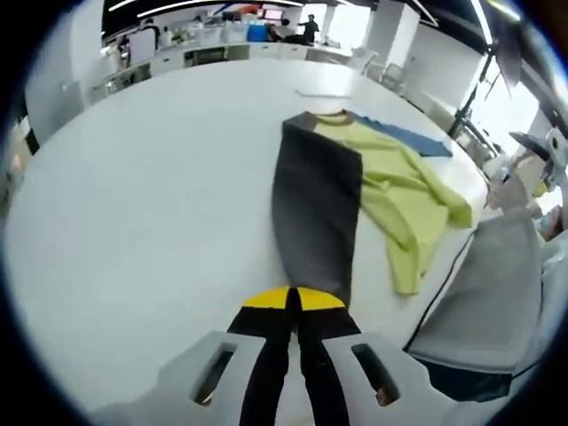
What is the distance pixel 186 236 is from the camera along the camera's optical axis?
0.628 ft

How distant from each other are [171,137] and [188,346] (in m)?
0.345

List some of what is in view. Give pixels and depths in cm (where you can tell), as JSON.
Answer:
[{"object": "thin pale strip", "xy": [324, 91], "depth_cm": 54.1}, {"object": "white table", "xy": [134, 204], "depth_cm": 19.9}, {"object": "grey chair", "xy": [484, 311]}]

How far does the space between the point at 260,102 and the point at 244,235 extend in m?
0.361

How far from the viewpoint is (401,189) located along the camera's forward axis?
0.297 metres

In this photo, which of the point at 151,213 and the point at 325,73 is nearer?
the point at 151,213

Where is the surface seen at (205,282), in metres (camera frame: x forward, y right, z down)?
(0.167, -0.087, 0.076)

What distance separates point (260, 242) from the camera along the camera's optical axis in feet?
0.670

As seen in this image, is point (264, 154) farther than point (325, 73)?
No

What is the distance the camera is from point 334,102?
1.611 feet

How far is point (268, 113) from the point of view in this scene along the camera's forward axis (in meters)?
0.383

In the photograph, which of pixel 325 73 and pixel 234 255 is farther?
pixel 325 73

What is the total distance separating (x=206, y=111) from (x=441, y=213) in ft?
1.762

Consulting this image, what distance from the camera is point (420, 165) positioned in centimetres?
34.4

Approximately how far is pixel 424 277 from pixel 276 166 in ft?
0.903

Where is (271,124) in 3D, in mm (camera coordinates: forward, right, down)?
(352, -41, -167)

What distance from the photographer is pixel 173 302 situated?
0.146 meters

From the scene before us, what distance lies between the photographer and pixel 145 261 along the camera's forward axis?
16.2cm
